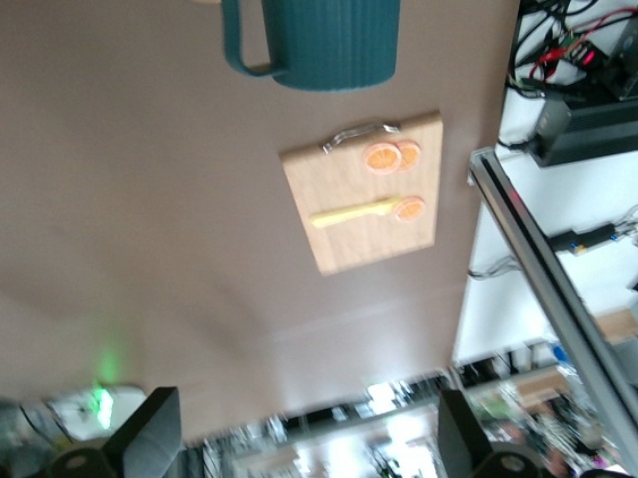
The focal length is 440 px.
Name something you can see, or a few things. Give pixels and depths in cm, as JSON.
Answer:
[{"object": "cup", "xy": [321, 30], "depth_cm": 19.4}]

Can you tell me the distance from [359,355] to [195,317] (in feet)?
2.02

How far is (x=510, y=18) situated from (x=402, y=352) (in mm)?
1152

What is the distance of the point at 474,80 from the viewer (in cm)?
59.8

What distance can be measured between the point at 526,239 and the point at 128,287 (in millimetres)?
684

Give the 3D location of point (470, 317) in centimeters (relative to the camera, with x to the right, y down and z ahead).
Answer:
(47.3, 24.6, 134.4)

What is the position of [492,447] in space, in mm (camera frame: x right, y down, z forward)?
(46, 55, 113)

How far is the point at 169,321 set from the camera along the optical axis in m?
0.95

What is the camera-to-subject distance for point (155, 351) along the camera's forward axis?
1.06 metres

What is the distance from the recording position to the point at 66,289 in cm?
78.4

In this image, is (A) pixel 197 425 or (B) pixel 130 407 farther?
(A) pixel 197 425

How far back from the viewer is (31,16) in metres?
0.43

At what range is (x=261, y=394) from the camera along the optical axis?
1502 mm

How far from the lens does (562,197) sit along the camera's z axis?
35.28 inches

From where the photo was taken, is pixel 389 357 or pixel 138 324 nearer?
pixel 138 324

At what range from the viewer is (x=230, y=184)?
0.66 meters

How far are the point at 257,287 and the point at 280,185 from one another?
304 millimetres
